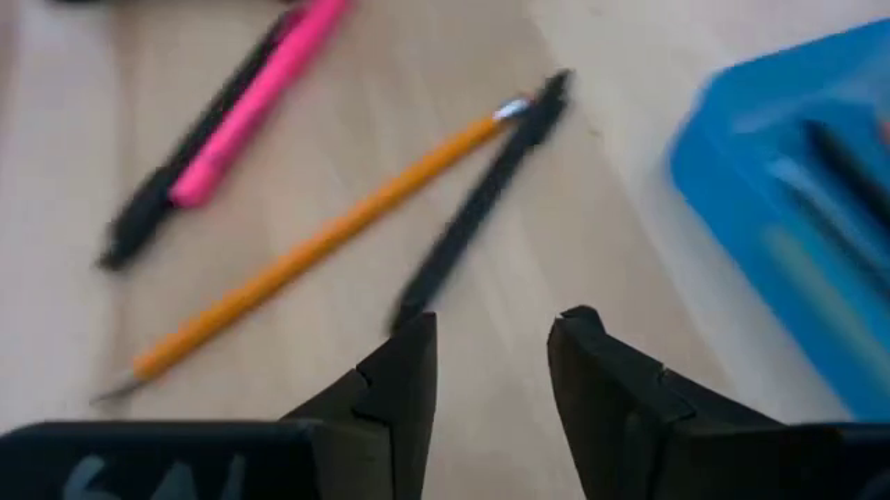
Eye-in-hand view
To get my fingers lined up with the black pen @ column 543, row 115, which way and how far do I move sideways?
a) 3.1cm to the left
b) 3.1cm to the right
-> b
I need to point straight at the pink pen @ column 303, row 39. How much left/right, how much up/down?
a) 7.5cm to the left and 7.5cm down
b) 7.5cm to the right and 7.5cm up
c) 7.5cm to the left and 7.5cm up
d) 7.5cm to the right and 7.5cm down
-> c
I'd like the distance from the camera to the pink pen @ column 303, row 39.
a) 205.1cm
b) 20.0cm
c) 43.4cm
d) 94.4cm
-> b
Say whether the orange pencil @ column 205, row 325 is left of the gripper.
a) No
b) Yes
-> b
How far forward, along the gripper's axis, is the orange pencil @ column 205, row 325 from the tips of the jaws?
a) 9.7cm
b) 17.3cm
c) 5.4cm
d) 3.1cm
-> d
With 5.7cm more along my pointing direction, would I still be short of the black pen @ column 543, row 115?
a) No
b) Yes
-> b
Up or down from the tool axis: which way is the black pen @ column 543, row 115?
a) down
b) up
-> b
